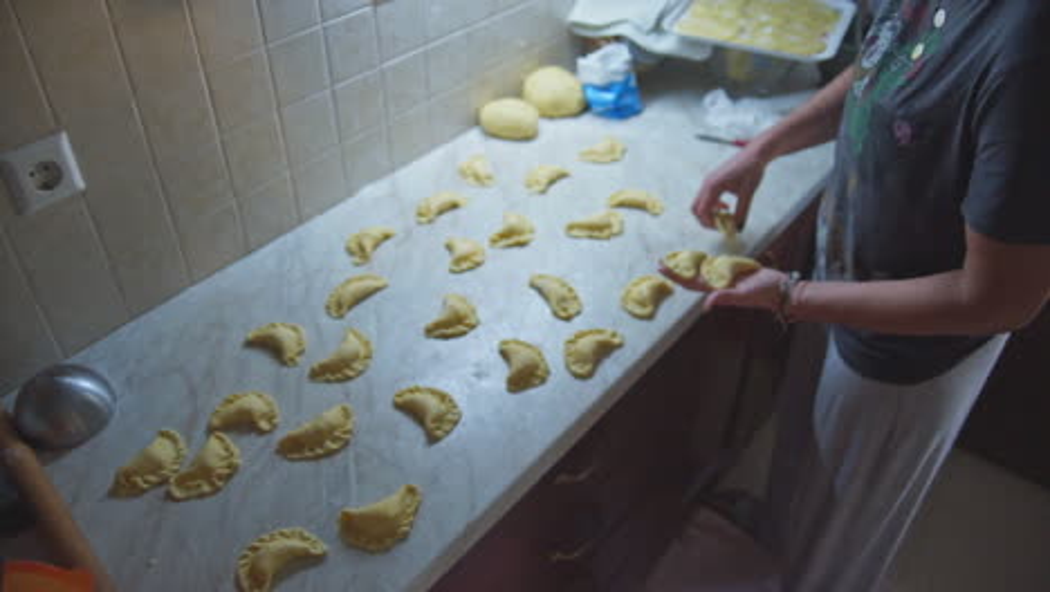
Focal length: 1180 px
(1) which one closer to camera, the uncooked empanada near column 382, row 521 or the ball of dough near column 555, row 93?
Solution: The uncooked empanada.
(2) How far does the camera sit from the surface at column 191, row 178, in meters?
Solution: 1.621 meters.
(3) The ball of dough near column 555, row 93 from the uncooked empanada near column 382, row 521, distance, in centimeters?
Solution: 101.7 centimeters.
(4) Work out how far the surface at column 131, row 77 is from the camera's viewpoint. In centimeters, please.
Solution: 149.0 centimeters.
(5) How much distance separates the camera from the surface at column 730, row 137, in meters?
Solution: 2.085 meters.
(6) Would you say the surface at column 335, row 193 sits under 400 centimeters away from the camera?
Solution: Yes.
